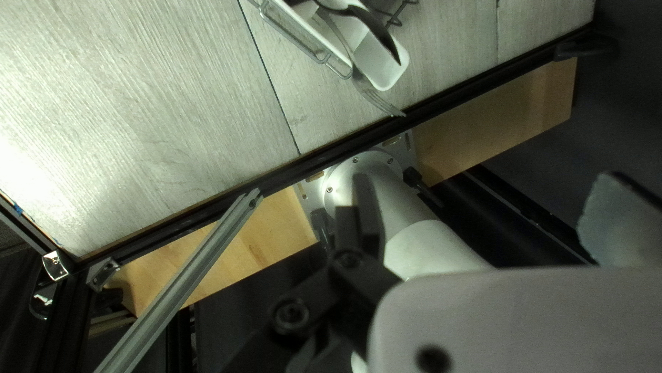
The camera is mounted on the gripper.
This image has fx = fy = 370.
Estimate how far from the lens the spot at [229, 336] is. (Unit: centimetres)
Approx. 80.5 cm.
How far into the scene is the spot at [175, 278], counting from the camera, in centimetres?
Approx. 39.1 cm.
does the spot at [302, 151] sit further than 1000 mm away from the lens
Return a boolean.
False
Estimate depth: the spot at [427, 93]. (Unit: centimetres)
Approx. 50.9 cm.
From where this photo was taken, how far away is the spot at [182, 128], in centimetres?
Approx. 42.2 cm.
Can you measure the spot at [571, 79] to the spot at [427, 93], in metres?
Approx. 0.262 m.
